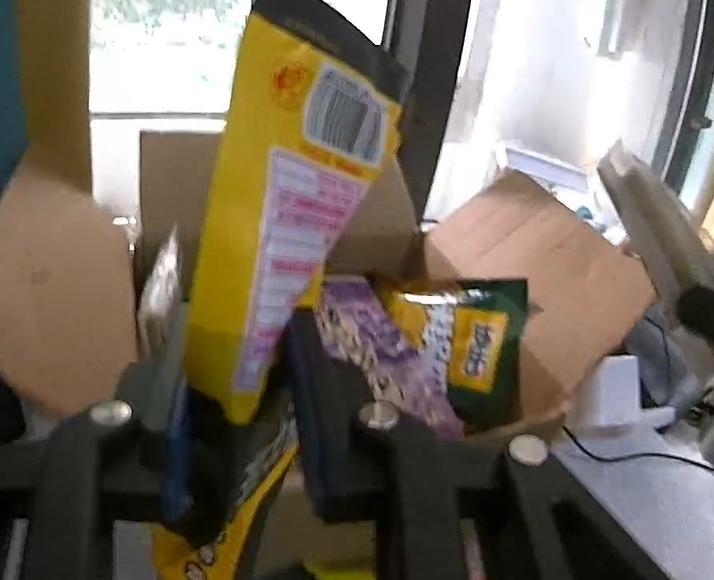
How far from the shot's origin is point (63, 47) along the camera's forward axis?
9.12 inches

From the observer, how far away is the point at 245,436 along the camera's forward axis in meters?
0.105

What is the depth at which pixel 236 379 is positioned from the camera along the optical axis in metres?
0.099

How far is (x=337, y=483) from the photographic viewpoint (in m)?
0.075

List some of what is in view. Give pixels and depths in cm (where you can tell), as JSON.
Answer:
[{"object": "purple packet", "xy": [372, 347], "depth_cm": 38.2}, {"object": "open cardboard box", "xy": [524, 261], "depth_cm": 40.3}, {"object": "yellow-and-black snack bag", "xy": [285, 196], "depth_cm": 9.0}, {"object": "green-and-yellow packet", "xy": [469, 338], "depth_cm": 39.0}, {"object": "white table", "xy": [669, 493]}]

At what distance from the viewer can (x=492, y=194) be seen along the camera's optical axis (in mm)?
460

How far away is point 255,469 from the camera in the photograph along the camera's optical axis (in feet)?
0.357

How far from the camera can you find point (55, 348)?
0.188 m

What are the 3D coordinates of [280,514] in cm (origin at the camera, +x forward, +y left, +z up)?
(22.6, 3.2, -11.3)

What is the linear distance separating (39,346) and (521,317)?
0.325 m

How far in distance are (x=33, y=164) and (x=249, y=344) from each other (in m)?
0.254

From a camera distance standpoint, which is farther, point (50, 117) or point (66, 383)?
point (50, 117)

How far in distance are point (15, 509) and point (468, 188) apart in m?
2.426

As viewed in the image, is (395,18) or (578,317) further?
(395,18)

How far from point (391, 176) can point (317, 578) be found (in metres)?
0.373

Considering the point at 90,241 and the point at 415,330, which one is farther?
the point at 415,330

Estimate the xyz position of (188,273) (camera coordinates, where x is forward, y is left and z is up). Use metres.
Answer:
(0.382, 0.135, 0.012)

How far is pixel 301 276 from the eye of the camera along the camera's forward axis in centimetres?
10.2
